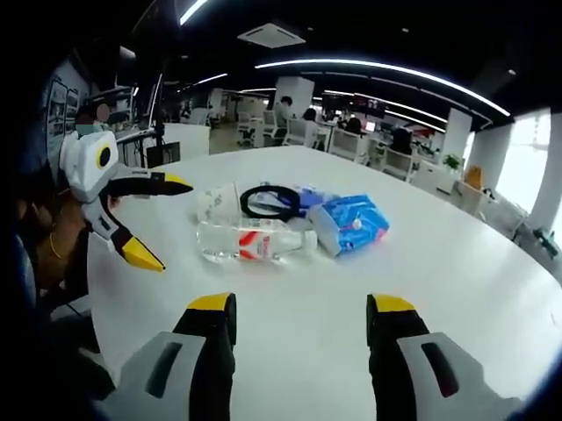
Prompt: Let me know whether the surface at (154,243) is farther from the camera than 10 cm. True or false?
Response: true

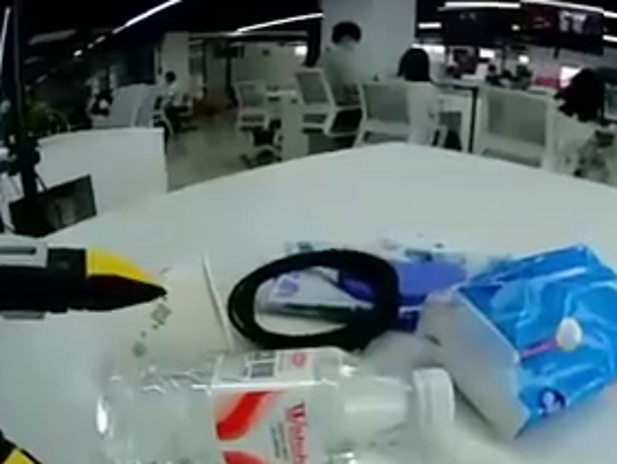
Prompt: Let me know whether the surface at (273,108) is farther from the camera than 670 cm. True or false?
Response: false

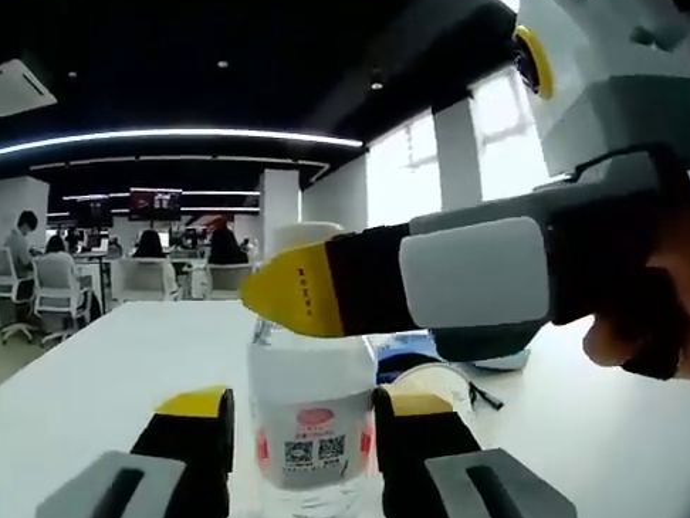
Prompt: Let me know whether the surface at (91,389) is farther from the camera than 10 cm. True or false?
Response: true

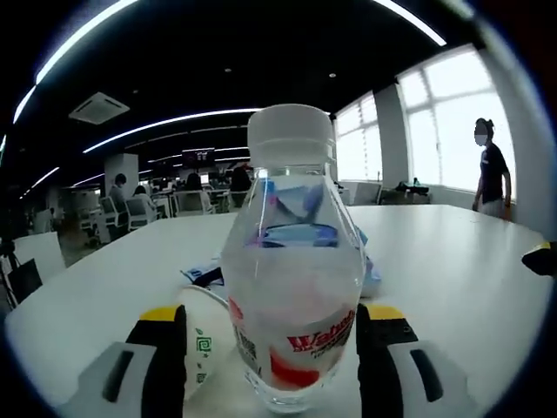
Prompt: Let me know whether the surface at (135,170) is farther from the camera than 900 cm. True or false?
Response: false

